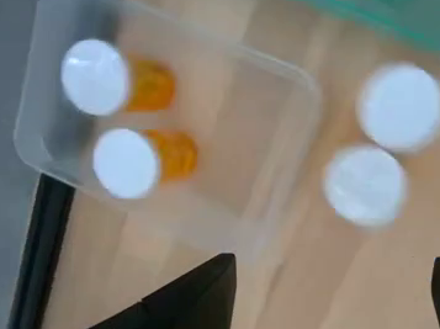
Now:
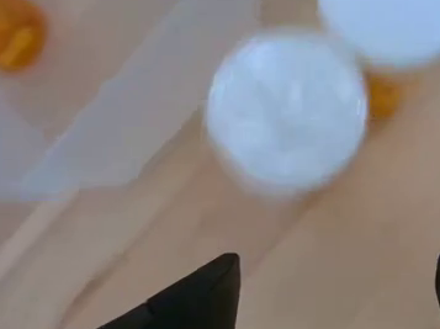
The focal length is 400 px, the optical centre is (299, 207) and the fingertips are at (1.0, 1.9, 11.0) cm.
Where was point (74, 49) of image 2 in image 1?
[217, 152]
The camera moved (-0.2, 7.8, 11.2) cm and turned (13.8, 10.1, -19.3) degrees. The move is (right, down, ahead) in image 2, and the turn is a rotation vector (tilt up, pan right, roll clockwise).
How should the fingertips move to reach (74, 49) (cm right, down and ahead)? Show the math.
Same point in image 1: (217, 152)
Lens distortion: small
Without the rotation = (217, 152) rotated by (-13.8, -10.1, 19.3) degrees = (150, 210)
Disparity in y = 210 - 49 = 161 px
Pixels from centre = 210 - 207 = 3 px
Depth = (focal length * move down - pixels from centre * move ahead) / disparity = (400 * 7.8 - 3 * 11.2) / 161 = (3120 - 33.6) / 161 = 3086.4 / 161 = 19.2 cm
Right of the camera = (x - centre x) * depth / focal length = (74 - 299) * 19.2 / 400 = -10.8 cm
Down from the camera = (y - centre y) * depth / focal length = (49 - 207) * 19.2 / 400 = -7.6 cm
Offset = (right, down, depth) - fingertips = (-10.8, -7.6, 19.2) - (1.0, 1.9, 11.0) = (-11.8, -9.5, 8.2) cm
Would the fingertips close on that exact spot? no
